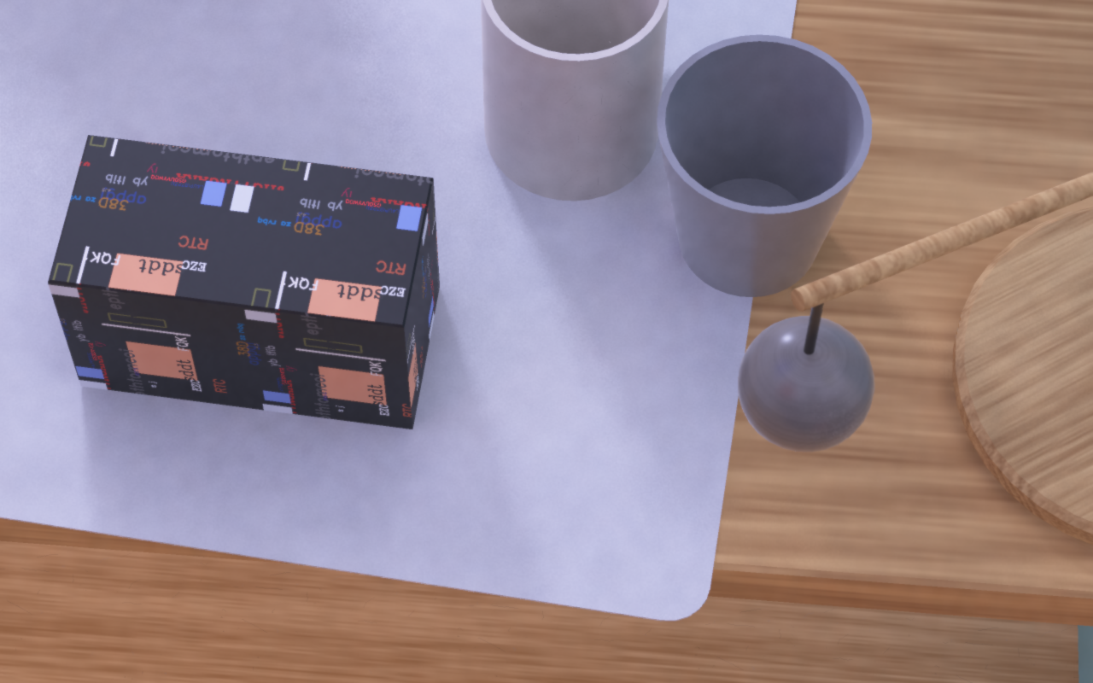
narrower than 50 mm, the cup seen at <759, 154>?
No.
Looking at this picture, how long is the box? Roughly is fine.
146 mm.
What is the direct line distance between the cup seen at <759, 154> and the ball seen at <805, 385>? Roughly is fine.
245 mm.
